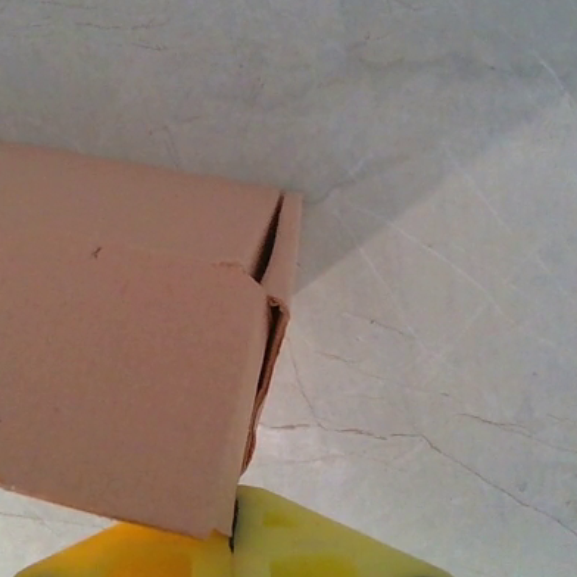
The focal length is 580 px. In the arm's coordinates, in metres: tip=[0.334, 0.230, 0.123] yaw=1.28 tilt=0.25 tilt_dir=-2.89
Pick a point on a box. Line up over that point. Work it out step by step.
Box: pixel (49, 323)
Spot straight below the gripper: (270, 325)
Error right in the image ~ -0.027 m
Error up in the image ~ 0.032 m
Image right, in the arm's axes = (cos(yaw), sin(yaw)) = (cos(1.28), sin(1.28)) = (0.287, 0.958)
Image up, in the arm's axes = (-sin(yaw), cos(yaw)) = (-0.958, 0.287)
Move = error right * image right + error up * image up = -0.027 * (0.287, 0.958) + 0.032 * (-0.958, 0.287) = (-0.038, -0.017) m
Target = tip + move = (0.334, 0.230) + (-0.038, -0.017) = (0.296, 0.213) m
Distance to move = sqrt((-0.038)**2 + (-0.017)**2) = 0.042 m
Lined up to begin with (within 0.02 m)? 0.042 >= 0.02, so no
